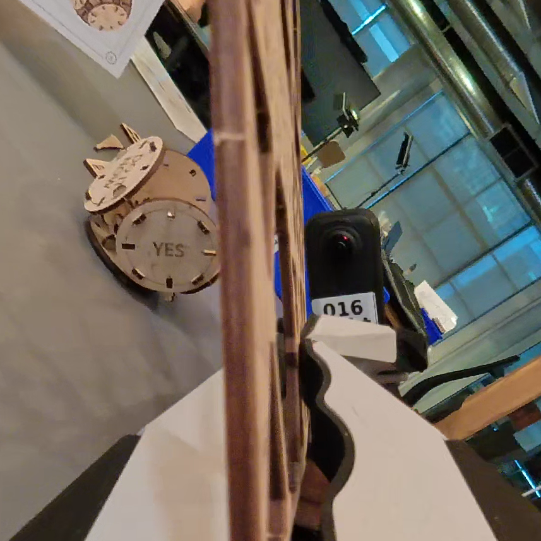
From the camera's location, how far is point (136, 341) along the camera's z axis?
25.8 centimetres

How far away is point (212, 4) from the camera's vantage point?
0.236 feet

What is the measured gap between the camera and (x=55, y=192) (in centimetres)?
29.5

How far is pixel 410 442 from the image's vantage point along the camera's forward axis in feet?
0.28

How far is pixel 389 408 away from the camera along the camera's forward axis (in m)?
0.10

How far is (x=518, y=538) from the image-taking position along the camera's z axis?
0.215 feet

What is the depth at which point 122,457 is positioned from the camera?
8.6 centimetres
